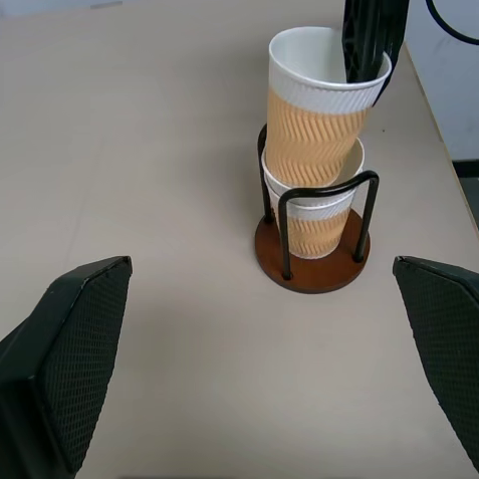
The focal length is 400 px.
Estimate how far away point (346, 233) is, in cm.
34.5
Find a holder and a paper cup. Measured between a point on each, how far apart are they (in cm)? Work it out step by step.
Holder: pixel (322, 275), depth: about 32.7 cm
Paper cup: pixel (317, 111), depth: about 22.1 cm
Gap in the image plane: about 10.6 cm
Depth gap = 32.7 - 22.1 = 10.6 cm
Distance = sqrt(gap in the image plane^2 + depth gap^2) = sqrt(10.6^2 + 10.6^2) = 15.0 cm
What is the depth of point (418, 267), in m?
0.093
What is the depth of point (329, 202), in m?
0.267
